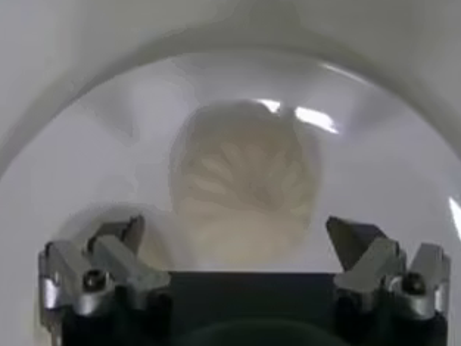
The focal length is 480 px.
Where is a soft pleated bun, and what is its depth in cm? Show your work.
Position in the image: (239, 181)
Endpoints: (245, 100), (245, 262)
Span in pixels = 262 - 100 = 162 px
Actual span ~ 9.6 cm
Distance = focal length * actual span / span in pixels = 480 * 9.6 / 162 = 28.4 cm
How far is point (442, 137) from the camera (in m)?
0.281
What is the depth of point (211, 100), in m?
0.278
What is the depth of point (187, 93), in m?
0.275
